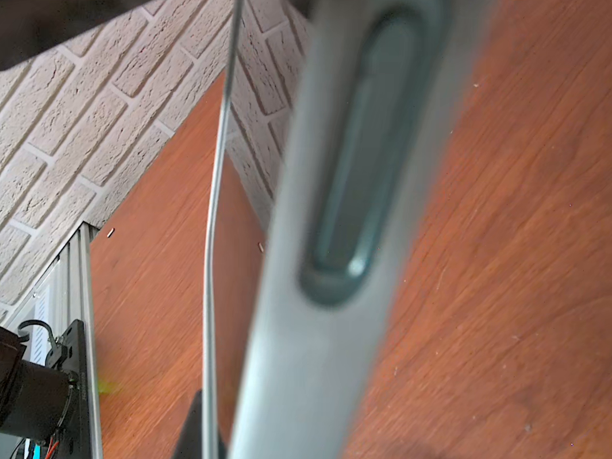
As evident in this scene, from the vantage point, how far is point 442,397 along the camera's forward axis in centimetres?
21.7

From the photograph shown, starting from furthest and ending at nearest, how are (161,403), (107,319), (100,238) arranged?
1. (100,238)
2. (107,319)
3. (161,403)

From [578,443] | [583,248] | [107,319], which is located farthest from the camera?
[107,319]

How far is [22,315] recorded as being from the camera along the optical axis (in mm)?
589

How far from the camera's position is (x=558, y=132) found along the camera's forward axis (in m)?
0.242

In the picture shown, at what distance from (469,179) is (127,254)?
1.319 ft

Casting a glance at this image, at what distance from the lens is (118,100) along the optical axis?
21.71 inches

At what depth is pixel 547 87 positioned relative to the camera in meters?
0.257

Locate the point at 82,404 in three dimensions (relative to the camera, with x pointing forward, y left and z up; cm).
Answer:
(37.9, 23.1, -16.9)

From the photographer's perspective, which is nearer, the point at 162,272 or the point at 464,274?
the point at 464,274

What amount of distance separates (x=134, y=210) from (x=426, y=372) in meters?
0.441

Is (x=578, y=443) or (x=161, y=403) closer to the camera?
(x=578, y=443)

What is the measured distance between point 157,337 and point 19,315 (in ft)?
1.376

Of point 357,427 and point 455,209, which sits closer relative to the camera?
point 357,427

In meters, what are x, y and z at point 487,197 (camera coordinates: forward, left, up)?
(0.248, -0.102, 0.019)

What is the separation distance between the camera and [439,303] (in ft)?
0.780

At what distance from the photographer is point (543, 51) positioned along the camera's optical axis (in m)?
0.269

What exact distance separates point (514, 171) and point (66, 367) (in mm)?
470

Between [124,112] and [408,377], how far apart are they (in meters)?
0.539

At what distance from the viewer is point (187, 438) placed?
76mm

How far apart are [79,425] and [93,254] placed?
25.2 cm

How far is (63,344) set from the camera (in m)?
0.452

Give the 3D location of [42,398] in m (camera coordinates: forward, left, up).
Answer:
(0.365, 0.268, -0.161)
